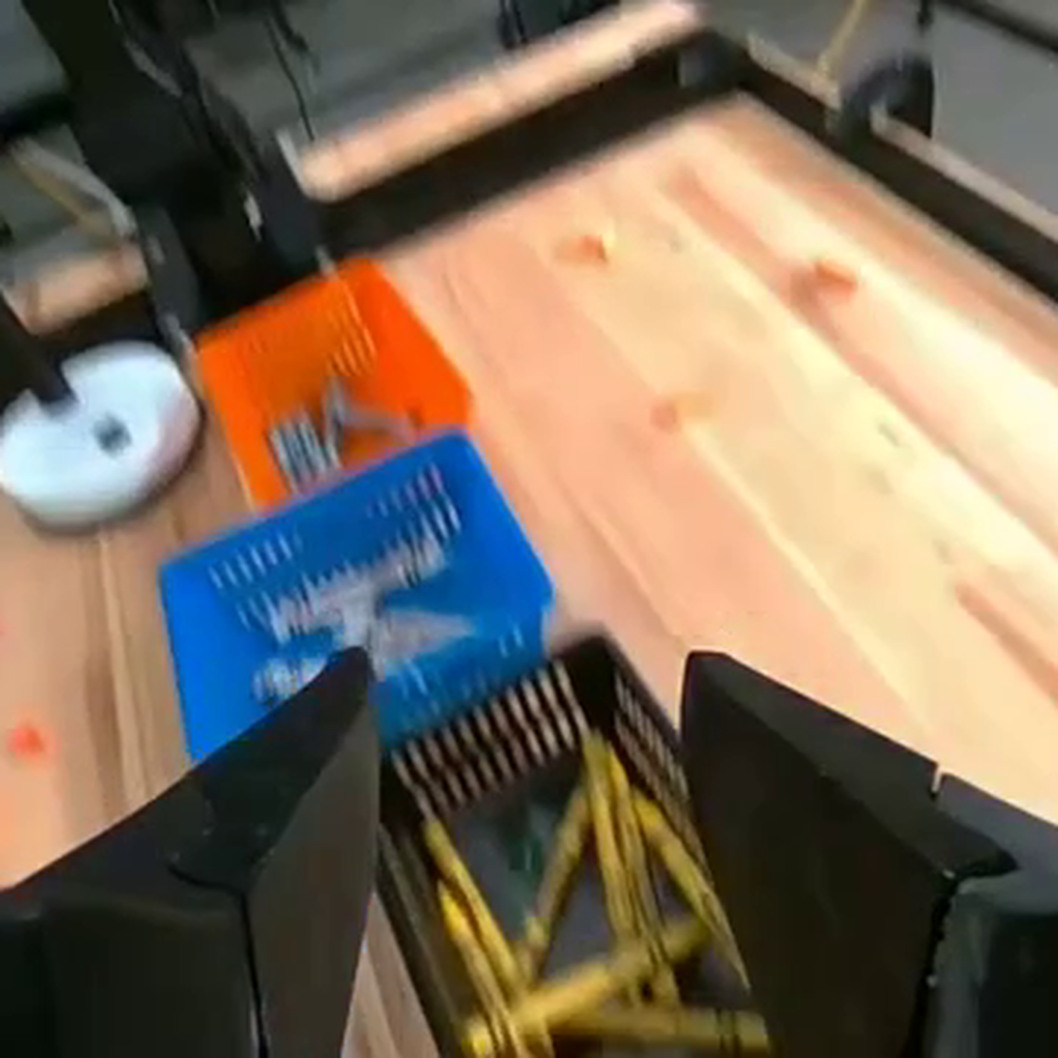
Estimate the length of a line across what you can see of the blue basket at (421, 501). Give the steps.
Actual size: about 15.3 cm
Edge pixels: (181, 698), (525, 538)
Apparent size = sqrt((525 - 181)^2 + (698 - 538)^2) = 379 px
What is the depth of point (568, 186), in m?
0.642
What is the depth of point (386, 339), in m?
0.548
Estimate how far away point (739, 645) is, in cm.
39.3
